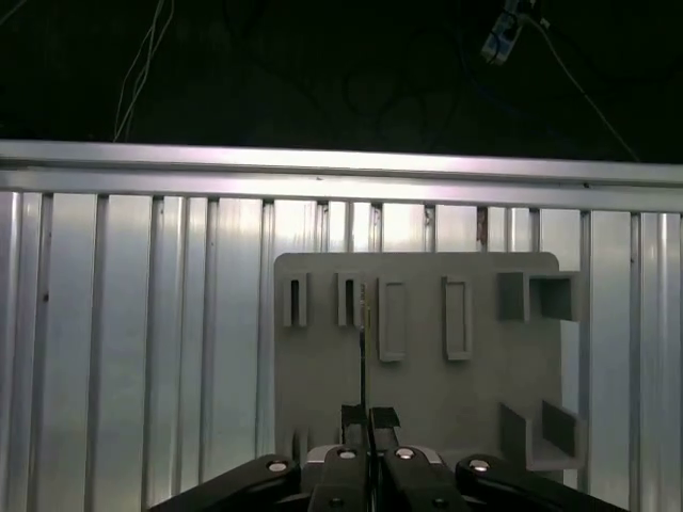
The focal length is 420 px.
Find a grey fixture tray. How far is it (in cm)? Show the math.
Pixel: (463, 330)
Opposite edges: (275, 362), (560, 362)
Apparent size = 560 - 275 = 285 px
Real size ≈ 20.6 cm
Depth = focal length * real size / apparent size = 420 * 20.6 / 285 = 30.4 cm
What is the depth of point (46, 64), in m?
1.128
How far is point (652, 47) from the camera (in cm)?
119.3
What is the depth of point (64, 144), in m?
0.303
